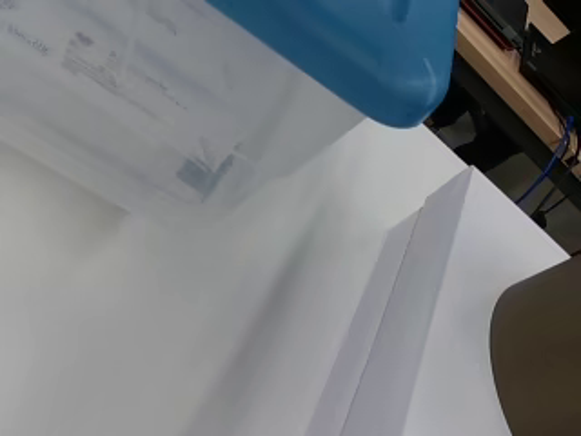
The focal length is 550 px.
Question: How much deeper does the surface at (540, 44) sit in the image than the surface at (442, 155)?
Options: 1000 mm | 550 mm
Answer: 550 mm

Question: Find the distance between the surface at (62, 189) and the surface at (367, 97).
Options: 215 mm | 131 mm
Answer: 215 mm

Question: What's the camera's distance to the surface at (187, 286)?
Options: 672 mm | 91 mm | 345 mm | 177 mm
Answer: 345 mm

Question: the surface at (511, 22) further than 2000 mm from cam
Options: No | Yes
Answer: No

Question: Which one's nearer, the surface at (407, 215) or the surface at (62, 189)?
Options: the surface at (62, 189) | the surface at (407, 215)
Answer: the surface at (62, 189)

